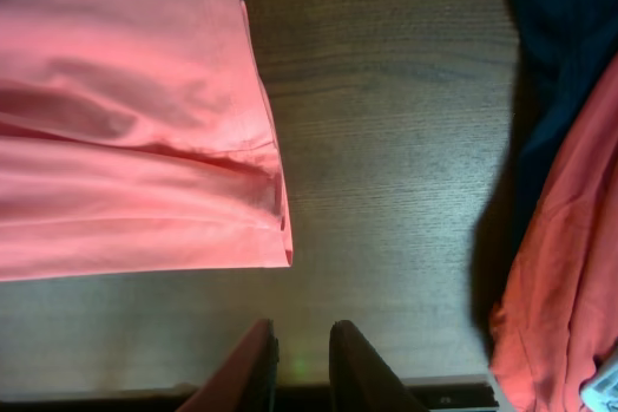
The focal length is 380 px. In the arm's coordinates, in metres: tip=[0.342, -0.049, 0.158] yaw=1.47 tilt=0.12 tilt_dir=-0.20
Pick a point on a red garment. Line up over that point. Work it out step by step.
Red garment: pixel (599, 256)
Where the gripper would land: (305, 114)
Offset right in the picture ≈ 0.181 m
Offset up in the picture ≈ -0.072 m
Picture right, in the arm's axes = (cos(yaw), sin(yaw)) = (cos(1.47), sin(1.47)) = (0.101, 0.995)
Picture up, in the arm's axes = (-sin(yaw), cos(yaw)) = (-0.995, 0.101)
Move = offset right · picture right + offset up · picture up = 0.181 · (0.101, 0.995) + (-0.072) · (-0.995, 0.101) = (0.090, 0.173) m
Goal = tip + move = (0.342, -0.049) + (0.090, 0.173) = (0.432, 0.124) m
Distance to move = √(0.090² + 0.173²) = 0.195 m
Lined up before the move (within 0.02 m)? 0.195 ≥ 0.02, so no
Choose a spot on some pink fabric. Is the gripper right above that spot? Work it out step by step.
Pink fabric: pixel (104, 162)
Where the gripper would land: (305, 114)
Offset right in the picture ≈ -0.135 m
Offset up in the picture ≈ -0.033 m
Picture right, in the arm's axes = (cos(yaw), sin(yaw)) = (cos(1.47), sin(1.47)) = (0.101, 0.995)
Picture up, in the arm's axes = (-sin(yaw), cos(yaw)) = (-0.995, 0.101)
Move = offset right · picture right + offset up · picture up = -0.135 · (0.101, 0.995) + (-0.033) · (-0.995, 0.101) = (0.019, -0.138) m
Goal = tip + move = (0.342, -0.049) + (0.019, -0.138) = (0.361, -0.187) m
Distance to move = √(0.019² + (-0.138)²) = 0.139 m
Lined up (within 0.02 m)? 0.139 ≥ 0.02, so no
